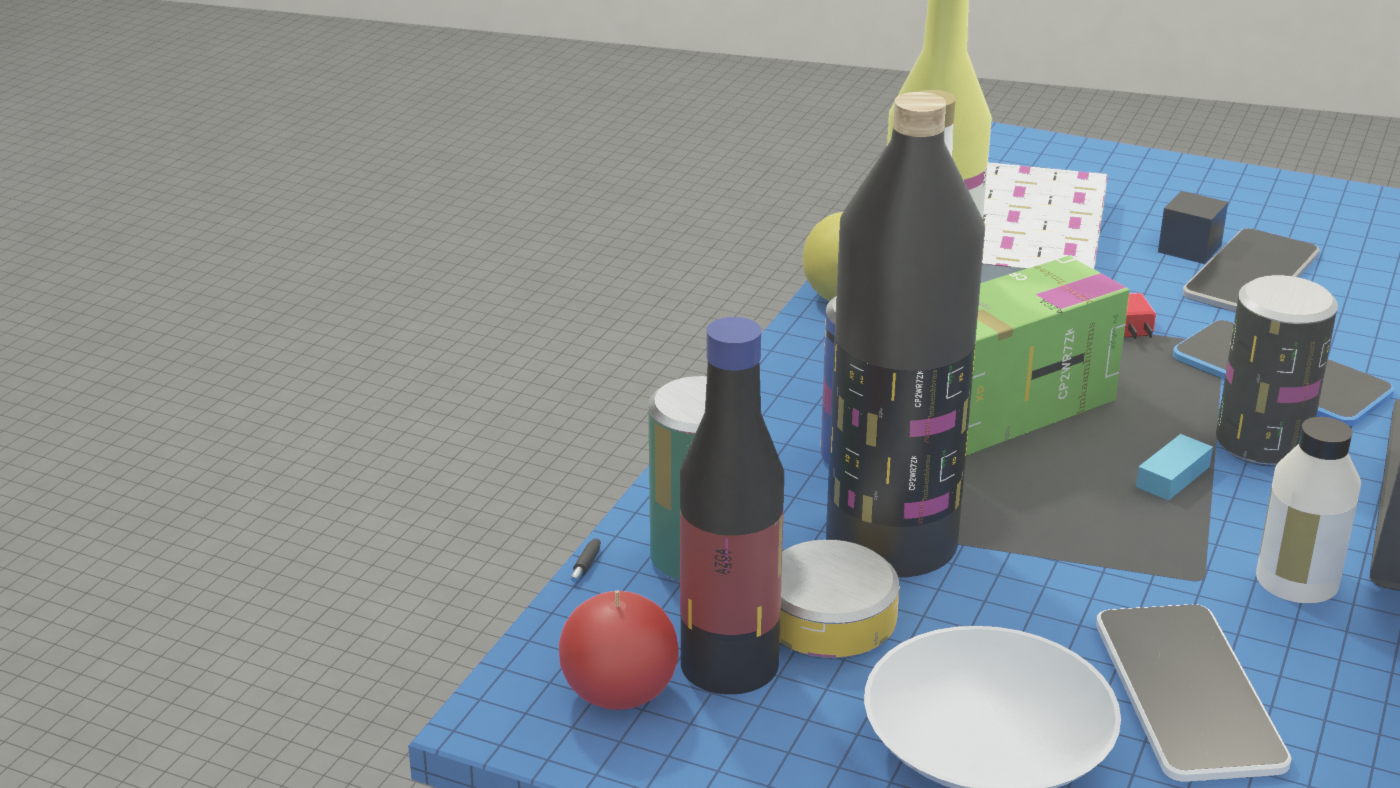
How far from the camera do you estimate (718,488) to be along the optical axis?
42.17 inches

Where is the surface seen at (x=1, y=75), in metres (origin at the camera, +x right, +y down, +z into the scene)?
(-1.351, -0.616, 3.712)

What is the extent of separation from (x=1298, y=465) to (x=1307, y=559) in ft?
0.204

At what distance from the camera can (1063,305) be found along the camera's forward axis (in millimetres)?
1365

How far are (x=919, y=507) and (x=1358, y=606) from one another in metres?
0.286

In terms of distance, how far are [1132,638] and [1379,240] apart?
2.160 feet

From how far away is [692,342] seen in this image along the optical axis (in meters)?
2.808

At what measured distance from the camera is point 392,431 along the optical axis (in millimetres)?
2593

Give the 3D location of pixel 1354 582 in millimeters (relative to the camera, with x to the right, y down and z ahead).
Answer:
(423, 122, 1240)

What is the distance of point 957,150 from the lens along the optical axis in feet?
4.602

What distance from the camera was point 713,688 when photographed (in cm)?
114.2

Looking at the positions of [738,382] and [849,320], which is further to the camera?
[849,320]

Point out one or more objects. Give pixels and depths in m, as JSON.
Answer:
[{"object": "can", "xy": [1274, 367], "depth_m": 1.315}, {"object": "phone", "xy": [1191, 694], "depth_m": 1.130}]

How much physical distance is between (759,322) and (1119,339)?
1.472m

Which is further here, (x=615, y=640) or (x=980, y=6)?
(x=980, y=6)

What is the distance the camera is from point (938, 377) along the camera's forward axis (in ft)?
3.840

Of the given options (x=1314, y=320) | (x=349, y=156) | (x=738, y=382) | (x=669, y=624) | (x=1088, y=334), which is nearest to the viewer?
(x=738, y=382)

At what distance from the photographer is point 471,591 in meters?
2.283
